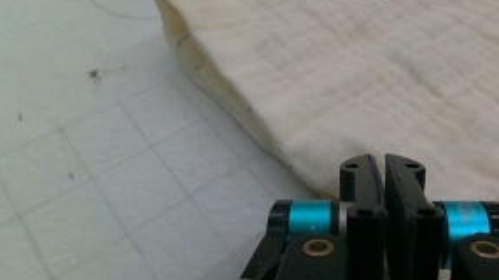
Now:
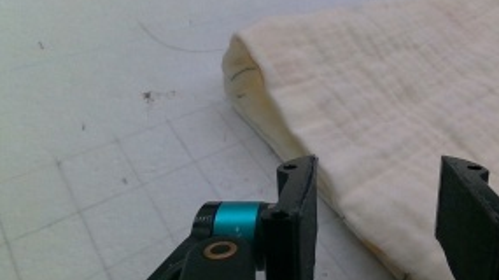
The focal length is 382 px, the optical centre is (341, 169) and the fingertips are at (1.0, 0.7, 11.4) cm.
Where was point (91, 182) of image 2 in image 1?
[32, 181]
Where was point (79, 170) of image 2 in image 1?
[17, 167]
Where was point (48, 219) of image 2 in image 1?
out of view
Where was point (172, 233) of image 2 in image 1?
[128, 232]
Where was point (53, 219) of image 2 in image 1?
out of view
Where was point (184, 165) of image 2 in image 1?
[140, 151]
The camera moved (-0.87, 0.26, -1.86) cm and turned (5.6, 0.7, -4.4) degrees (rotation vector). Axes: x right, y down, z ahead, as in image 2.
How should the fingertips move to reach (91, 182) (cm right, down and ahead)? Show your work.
Match in image 1: (32, 181)
Lens distortion: small
Corrected for the turn = (32, 181) rotated by (-5.6, -0.7, 4.4) degrees = (21, 194)
Shift in x = 21 − 91 = -70 px
Pixels from centre = 21 − 341 = -320 px
Depth = (focal length × move right − pixels from centre × move ahead) / shift = (382 × (-0.87) − (-320) × (-1.86)) / (-70) = (-332.34 − 595.2) / (-70) = -927.54 / (-70) = 13.3 cm
Right of the camera = (x − centre x) × depth / focal length = (91 − 341) × 13.3 / 382 = -8.7 cm
Down from the camera = (y − centre y) × depth / focal length = (182 − 169) × 13.3 / 382 = 0.5 cm
From the fingertips = (right, down, depth) − fingertips = (-8.7, 0.5, 13.3) − (1.0, 0.7, 11.4) = (-9.7, -0.2, 1.9) cm
Would the fingertips close on that exact spot? no
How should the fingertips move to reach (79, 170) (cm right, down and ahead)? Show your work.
Match in image 1: (17, 167)
Lens distortion: small
Corrected for the turn = (17, 167) rotated by (-5.6, -0.7, 4.4) degrees = (8, 179)
Shift in x = 8 − 79 = -71 px
Pixels from centre = 8 − 341 = -333 px
Depth = (focal length × move right − pixels from centre × move ahead) / shift = (382 × (-0.87) − (-333) × (-1.86)) / (-71) = (-332.34 − 619.38) / (-71) = -951.72 / (-71) = 13.4 cm
Right of the camera = (x − centre x) × depth / focal length = (79 − 341) × 13.4 / 382 = -9.2 cm
Down from the camera = (y − centre y) × depth / focal length = (170 − 169) × 13.4 / 382 = 0.0 cm
From the fingertips = (right, down, depth) − fingertips = (-9.2, 0.0, 13.4) − (1.0, 0.7, 11.4) = (-10.2, -0.7, 2.0) cm
Would the fingertips close on that exact spot? no
